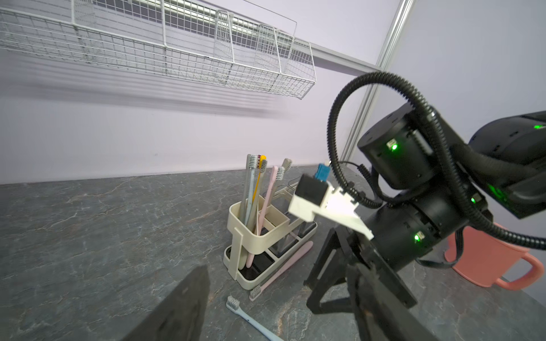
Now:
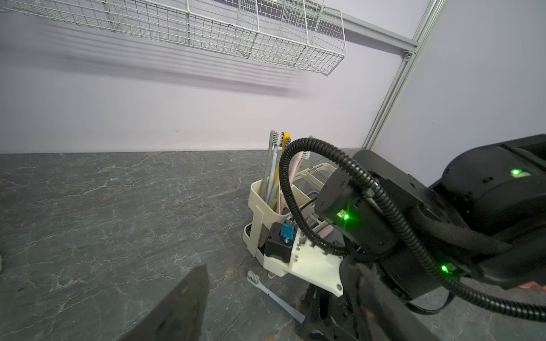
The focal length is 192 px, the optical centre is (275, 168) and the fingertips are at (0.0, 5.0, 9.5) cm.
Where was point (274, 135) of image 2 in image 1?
[250, 158]
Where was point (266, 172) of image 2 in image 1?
[244, 194]
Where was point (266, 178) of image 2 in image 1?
[245, 200]
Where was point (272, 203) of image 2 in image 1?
[250, 225]
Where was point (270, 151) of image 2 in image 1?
[247, 174]
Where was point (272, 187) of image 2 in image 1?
[251, 208]
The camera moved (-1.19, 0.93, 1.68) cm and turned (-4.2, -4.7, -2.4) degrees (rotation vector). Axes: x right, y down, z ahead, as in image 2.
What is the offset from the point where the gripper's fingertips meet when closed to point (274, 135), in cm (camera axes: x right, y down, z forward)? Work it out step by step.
Match in image 1: (250, 158)
Lens distortion: small
With the camera's turn undone = (250, 158) rotated by (4.2, 4.7, 2.4) degrees = (267, 143)
Parallax in y = 143 - 135 = 8 px, too small to triangulate
Depth by eye ~ 30.0 cm
Right of the camera ~ -0.2 cm
Down from the camera ~ -4.8 cm
From the fingertips = (right, down, depth) - fingertips = (-0.2, -4.8, 30.0) - (0.0, 5.0, 9.5) = (-0.2, -9.8, 20.5) cm
Between the fingers? no
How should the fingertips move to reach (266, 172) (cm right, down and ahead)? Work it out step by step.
Match in image 1: (244, 194)
Lens distortion: small
With the camera's turn undone = (244, 194) rotated by (4.2, 4.7, 2.4) degrees = (259, 179)
Parallax in x = 259 - 266 = -7 px, too small to triangulate
Depth by eye ~ 31.5 cm
Right of the camera = (x - centre x) * depth / focal length = (266 - 275) * 31.5 / 192 = -1.5 cm
Down from the camera = (y - centre y) * depth / focal length = (172 - 168) * 31.5 / 192 = 0.7 cm
From the fingertips = (right, down, depth) - fingertips = (-1.5, 0.7, 31.5) - (0.0, 5.0, 9.5) = (-1.5, -4.3, 22.0) cm
Between the fingers? no
